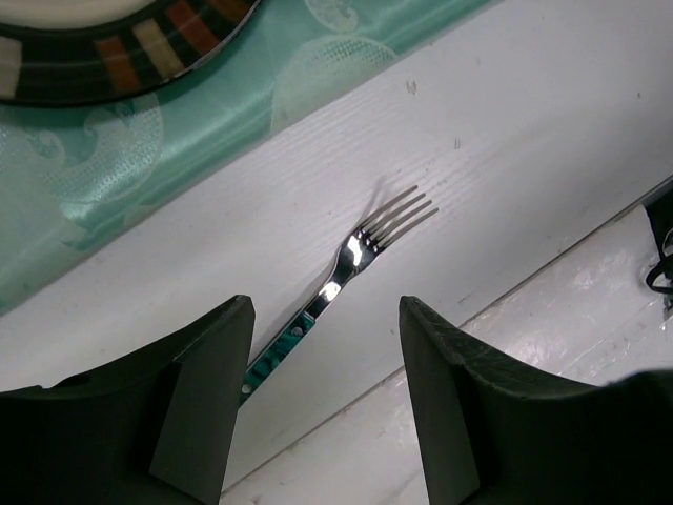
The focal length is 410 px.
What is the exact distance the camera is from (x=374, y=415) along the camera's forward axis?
287mm

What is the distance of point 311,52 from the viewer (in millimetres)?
214

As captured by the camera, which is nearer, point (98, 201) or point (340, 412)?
point (98, 201)

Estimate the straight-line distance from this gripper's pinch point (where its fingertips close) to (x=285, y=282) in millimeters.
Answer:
99

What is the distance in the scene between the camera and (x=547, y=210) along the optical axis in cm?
28.9

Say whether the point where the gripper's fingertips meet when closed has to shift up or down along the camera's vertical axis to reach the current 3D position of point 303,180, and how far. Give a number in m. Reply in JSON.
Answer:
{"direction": "up", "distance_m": 0.060}

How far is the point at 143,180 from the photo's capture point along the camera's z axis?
20.7 centimetres

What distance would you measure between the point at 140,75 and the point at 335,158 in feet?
0.34

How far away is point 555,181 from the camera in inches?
11.22

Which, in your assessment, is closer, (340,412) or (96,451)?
(96,451)

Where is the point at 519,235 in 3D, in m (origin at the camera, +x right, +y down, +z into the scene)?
(0.127, -0.016, 0.288)

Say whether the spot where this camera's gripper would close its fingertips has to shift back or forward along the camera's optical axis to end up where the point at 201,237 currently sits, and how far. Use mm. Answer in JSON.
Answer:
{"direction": "forward", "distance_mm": 75}

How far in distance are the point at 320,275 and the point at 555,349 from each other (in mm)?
207

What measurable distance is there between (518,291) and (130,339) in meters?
0.26

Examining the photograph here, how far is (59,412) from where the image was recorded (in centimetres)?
4.9

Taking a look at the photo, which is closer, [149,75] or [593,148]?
[149,75]

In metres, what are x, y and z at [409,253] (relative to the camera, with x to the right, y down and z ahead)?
(0.045, -0.004, 0.265)

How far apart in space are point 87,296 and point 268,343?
0.10 metres

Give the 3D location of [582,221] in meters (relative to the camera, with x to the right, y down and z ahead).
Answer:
(0.179, -0.027, 0.301)

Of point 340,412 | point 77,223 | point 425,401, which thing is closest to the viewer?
point 425,401

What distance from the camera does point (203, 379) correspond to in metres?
0.10

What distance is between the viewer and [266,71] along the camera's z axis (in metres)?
0.21

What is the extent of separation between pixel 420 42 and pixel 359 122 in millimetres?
57

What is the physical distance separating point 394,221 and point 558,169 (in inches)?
5.01

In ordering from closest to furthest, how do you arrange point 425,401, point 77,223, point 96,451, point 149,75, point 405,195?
point 96,451
point 425,401
point 149,75
point 77,223
point 405,195

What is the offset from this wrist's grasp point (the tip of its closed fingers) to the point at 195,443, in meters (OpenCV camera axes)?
(-0.027, 0.026, -0.057)

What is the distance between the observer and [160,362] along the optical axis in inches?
3.37
